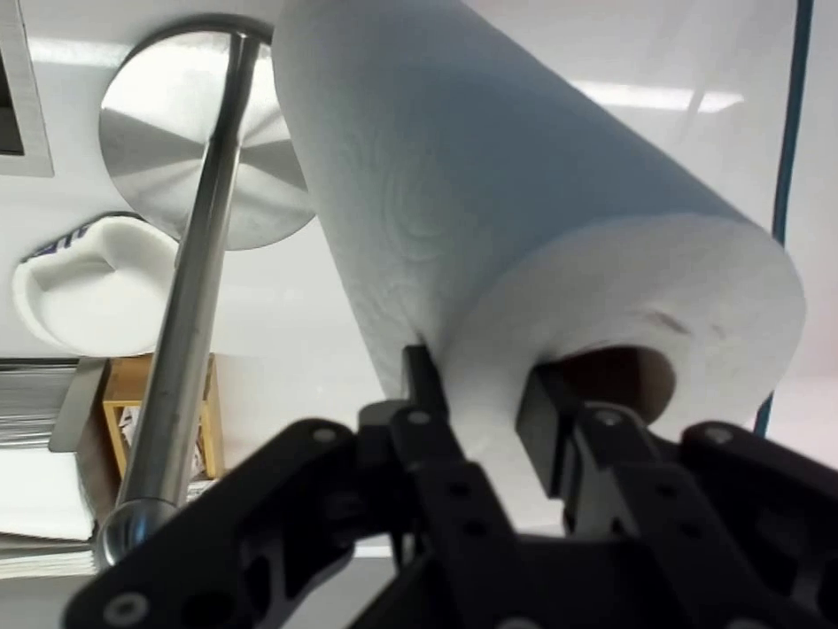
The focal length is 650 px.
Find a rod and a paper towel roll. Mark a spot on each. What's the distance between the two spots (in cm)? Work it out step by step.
Rod: pixel (156, 481), depth ≈ 23.9 cm
Paper towel roll: pixel (538, 246), depth ≈ 13.0 cm
Offset in the image plane ≈ 13.2 cm
Depth offset = 23.9 − 13.0 = 10.9 cm
Distance = √(offset in the image plane² + depth offset²) = √(13.2² + 10.9²) = 17.1 cm
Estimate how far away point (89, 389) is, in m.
0.572
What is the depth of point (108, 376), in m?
0.595
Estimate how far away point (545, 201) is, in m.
0.137
